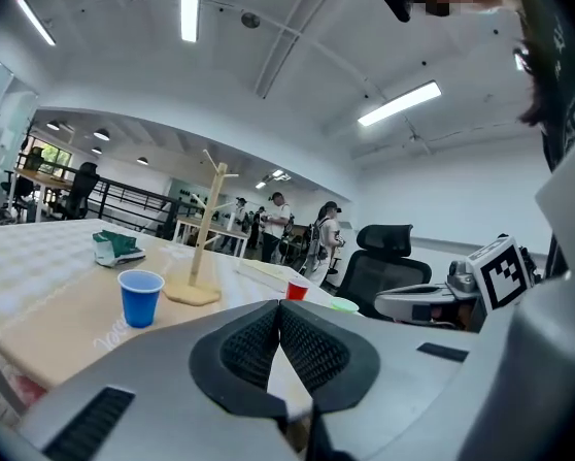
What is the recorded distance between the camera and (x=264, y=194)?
5457 mm

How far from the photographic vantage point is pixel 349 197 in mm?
3834

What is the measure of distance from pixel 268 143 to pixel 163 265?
3031 millimetres

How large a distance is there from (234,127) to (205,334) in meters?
3.298

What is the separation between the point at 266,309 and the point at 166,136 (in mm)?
5620

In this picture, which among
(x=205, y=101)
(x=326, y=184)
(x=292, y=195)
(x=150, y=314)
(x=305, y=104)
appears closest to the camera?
(x=150, y=314)

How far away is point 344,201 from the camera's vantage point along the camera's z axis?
4070mm

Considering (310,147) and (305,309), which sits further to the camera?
(310,147)

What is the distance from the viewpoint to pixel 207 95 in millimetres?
2159

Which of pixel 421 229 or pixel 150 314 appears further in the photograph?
pixel 421 229

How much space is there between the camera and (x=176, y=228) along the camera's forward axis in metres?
2.124

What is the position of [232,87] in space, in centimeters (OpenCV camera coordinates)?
(-105.0, -284.9, 230.3)

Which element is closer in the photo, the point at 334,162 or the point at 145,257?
the point at 145,257

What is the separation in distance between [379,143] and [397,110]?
1.579 meters

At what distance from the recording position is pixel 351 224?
12.211 ft

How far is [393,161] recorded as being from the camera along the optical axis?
318.3cm

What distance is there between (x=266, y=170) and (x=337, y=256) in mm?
3628

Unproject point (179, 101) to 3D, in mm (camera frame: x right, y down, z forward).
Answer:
(-1947, -2380, 1972)

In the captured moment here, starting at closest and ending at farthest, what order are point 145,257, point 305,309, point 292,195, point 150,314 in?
1. point 305,309
2. point 150,314
3. point 145,257
4. point 292,195

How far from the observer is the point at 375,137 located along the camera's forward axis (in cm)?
294.6

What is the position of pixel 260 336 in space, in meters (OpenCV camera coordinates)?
(-0.015, 0.064, 0.082)

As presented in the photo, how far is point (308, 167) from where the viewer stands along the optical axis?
128.32 inches

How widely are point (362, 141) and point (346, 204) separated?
161.2cm
